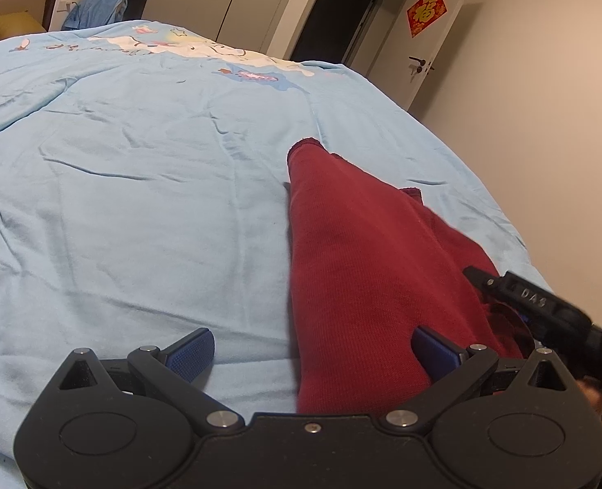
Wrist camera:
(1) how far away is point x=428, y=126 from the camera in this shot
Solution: Maybe 228.3 cm.
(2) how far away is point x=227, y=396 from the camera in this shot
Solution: Maybe 13.3 cm.
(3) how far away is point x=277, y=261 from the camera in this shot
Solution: Maybe 22.0 cm.
